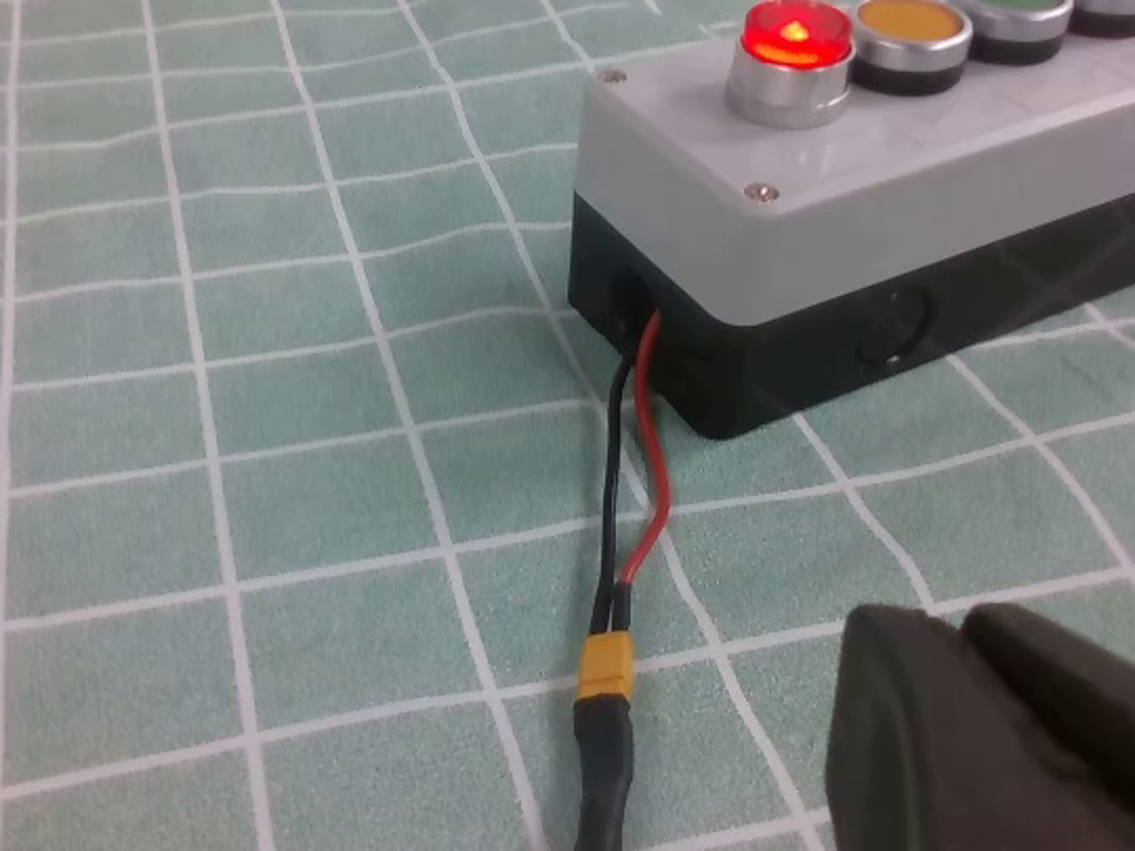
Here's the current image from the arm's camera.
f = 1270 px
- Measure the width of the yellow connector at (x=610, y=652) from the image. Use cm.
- 1.0 cm
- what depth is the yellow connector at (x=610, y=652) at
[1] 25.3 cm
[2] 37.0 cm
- 1
